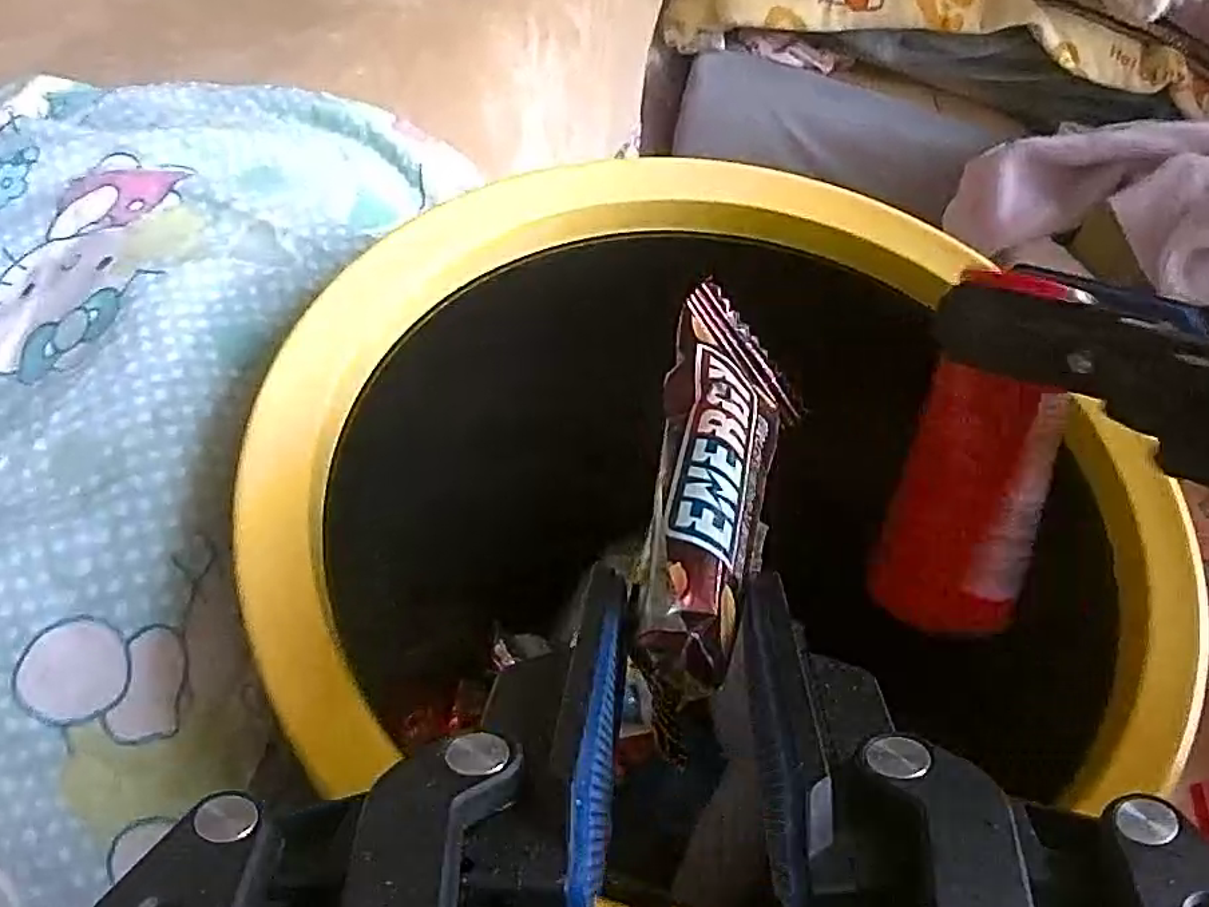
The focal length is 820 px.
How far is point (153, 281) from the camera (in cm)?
22.3
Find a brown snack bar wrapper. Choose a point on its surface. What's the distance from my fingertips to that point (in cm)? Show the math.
Where the fingertips would meet: pixel (685, 609), depth ≈ 13.1 cm
Brown snack bar wrapper: pixel (726, 400), depth ≈ 14.0 cm
Forward = object depth - fingertip depth = 14.0 - 13.1 = 0.9 cm
Right of the fingertips ≈ 0.7 cm
Down from the fingertips ≈ -3.4 cm
Total distance = √(forward² + right² + down²) = √(0.9² + 0.7² + (-3.4)²) = 3.6 cm
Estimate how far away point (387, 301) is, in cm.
22.6
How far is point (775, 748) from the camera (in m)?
0.081
